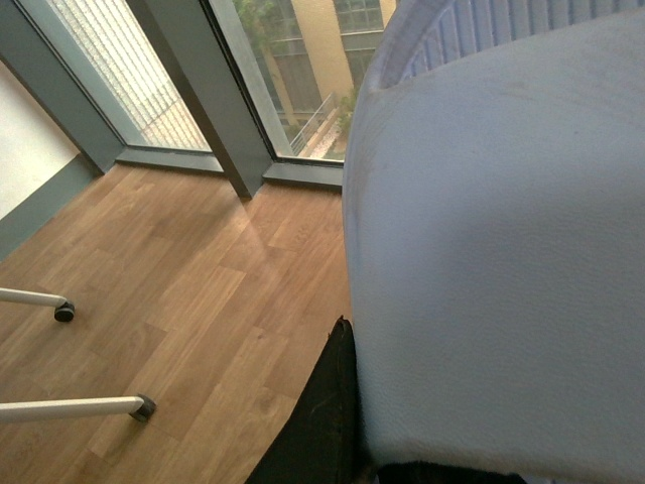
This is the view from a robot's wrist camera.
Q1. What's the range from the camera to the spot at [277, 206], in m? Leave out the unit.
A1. 1.231

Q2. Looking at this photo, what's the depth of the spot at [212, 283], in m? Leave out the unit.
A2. 1.091

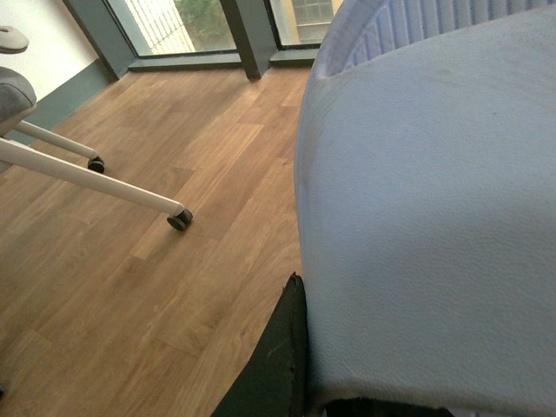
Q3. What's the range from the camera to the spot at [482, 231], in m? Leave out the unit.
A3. 0.063

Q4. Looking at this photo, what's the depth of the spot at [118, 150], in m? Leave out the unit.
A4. 1.233

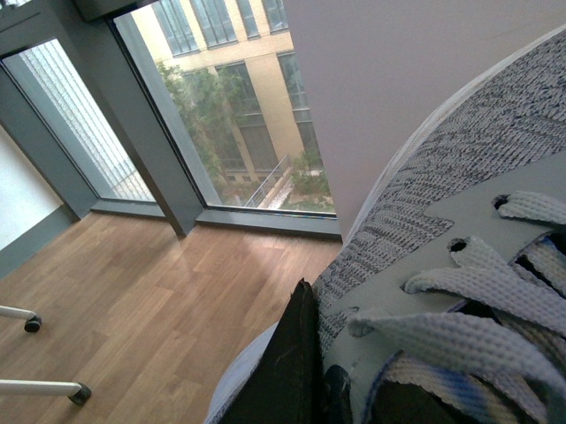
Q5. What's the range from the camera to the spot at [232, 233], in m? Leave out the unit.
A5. 1.456

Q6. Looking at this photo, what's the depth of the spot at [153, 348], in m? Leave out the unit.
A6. 1.070

